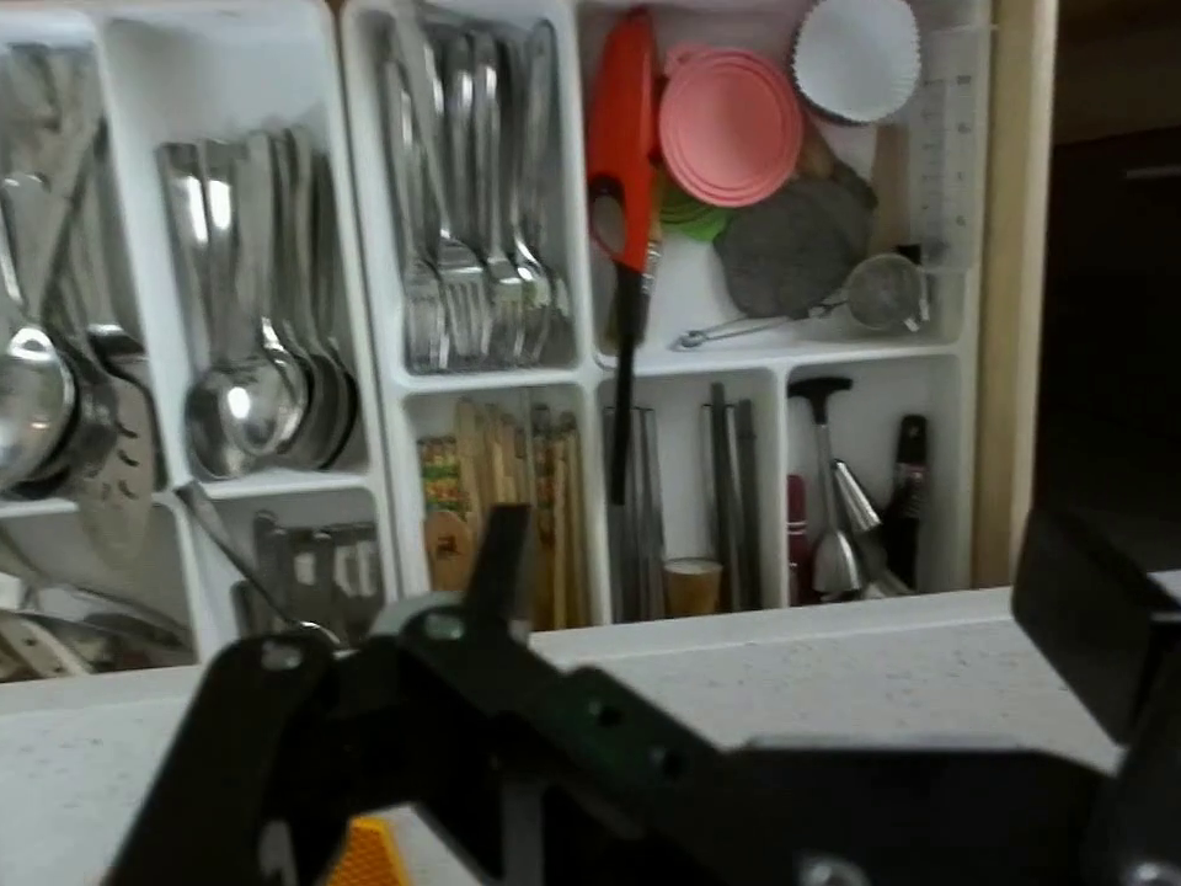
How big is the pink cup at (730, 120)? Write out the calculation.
True size ≈ 9.0 cm
Edge pixels: (722, 206), (738, 49)
Size in the image = √((738 - 722)² + (206 - 49)²) = 158 px
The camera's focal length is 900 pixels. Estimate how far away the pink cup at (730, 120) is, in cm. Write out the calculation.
Depth = focal length × true size / size in the image = 900 × 9.0 / 158 = 51.3 cm
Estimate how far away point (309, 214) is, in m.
0.54
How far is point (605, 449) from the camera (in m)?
0.57
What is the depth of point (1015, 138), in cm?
50.6
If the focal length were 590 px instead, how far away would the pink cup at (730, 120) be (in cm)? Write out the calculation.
Depth = focal length × true size / size in the image = 590 × 9.0 / 158 = 33.6 cm
